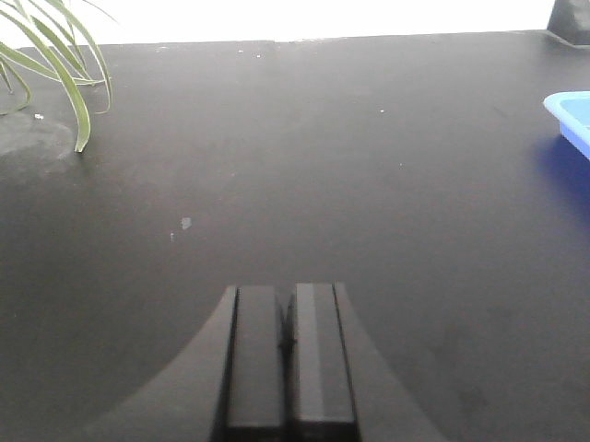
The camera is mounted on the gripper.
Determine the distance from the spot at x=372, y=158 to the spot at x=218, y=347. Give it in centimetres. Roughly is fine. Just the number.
37

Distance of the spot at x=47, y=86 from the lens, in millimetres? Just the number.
609

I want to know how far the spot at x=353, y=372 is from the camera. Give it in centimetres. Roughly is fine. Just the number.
8

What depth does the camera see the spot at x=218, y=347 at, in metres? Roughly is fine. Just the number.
0.09

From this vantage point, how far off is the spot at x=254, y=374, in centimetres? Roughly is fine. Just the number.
9

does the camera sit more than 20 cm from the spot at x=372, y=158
yes

